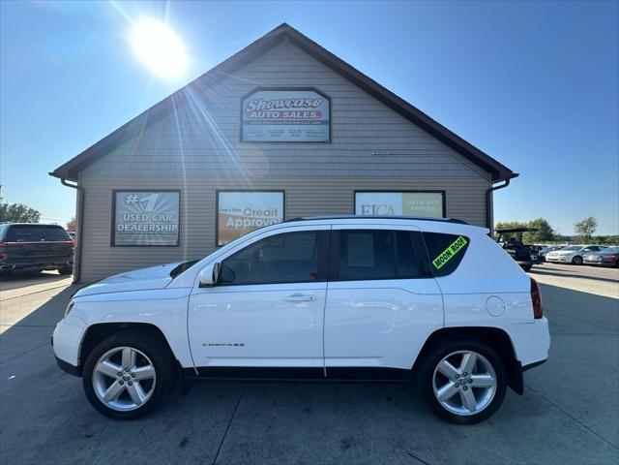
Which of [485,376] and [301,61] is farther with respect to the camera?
[301,61]

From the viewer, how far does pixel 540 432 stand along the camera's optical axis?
8.49 ft

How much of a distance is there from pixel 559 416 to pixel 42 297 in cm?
958

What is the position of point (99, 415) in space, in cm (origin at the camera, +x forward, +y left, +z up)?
(279, 190, -165)

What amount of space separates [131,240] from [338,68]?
24.1ft

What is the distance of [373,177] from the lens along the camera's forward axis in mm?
8422

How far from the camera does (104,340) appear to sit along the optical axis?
2725 millimetres

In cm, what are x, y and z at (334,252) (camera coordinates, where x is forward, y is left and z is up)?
(282, -22, -18)

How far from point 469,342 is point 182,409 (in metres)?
2.64

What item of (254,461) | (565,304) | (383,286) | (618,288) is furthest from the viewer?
(618,288)

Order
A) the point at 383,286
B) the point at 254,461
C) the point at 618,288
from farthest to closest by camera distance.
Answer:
the point at 618,288 > the point at 383,286 > the point at 254,461

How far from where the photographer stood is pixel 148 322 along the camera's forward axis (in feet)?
8.80

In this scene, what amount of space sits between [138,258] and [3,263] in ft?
15.7

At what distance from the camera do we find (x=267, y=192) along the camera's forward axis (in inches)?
329

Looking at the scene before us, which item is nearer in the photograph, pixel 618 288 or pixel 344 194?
pixel 344 194

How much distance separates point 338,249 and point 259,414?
1.63m

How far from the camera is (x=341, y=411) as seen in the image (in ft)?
9.30

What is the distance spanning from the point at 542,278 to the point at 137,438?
621 inches

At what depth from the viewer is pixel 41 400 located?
9.82 feet

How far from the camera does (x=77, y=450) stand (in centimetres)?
233

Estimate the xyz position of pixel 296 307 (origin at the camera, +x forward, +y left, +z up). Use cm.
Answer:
(264, 11, -64)

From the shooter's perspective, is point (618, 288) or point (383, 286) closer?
point (383, 286)

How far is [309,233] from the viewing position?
2.89 metres
